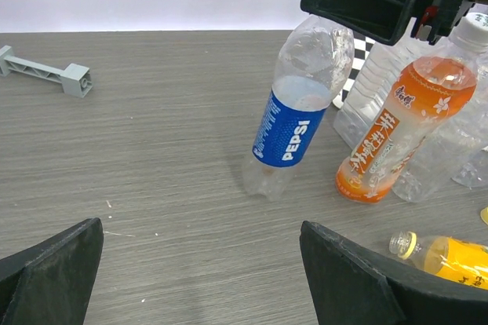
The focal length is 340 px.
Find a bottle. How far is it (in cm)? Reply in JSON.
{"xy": [434, 86], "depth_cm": 28.8}
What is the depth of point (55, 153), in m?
0.420
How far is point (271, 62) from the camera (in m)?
0.593
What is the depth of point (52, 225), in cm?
36.2
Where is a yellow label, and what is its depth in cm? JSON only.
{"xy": [484, 267], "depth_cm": 32.9}
